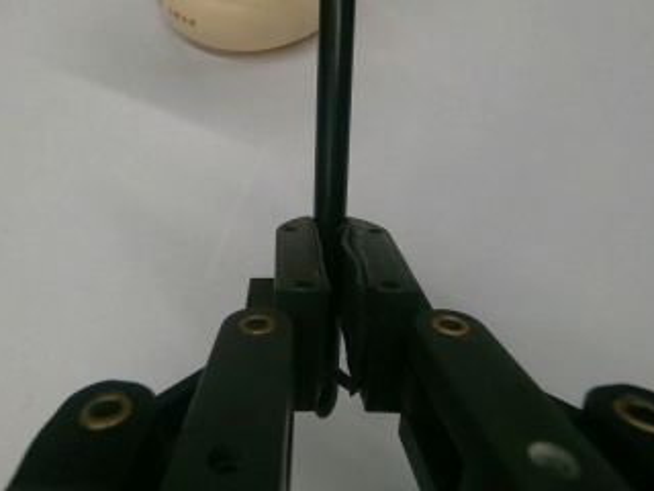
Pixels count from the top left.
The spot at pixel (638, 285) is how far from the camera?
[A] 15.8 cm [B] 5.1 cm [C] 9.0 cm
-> [A] 15.8 cm
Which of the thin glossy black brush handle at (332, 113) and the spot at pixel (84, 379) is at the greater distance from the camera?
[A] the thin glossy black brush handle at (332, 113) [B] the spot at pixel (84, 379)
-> [B] the spot at pixel (84, 379)
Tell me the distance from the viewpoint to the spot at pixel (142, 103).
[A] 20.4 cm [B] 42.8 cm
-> [A] 20.4 cm
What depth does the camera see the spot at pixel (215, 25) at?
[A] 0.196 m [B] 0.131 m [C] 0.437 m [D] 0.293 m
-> [A] 0.196 m
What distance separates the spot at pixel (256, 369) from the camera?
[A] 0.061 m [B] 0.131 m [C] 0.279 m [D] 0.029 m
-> [A] 0.061 m
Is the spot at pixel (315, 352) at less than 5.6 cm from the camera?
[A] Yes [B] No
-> [B] No
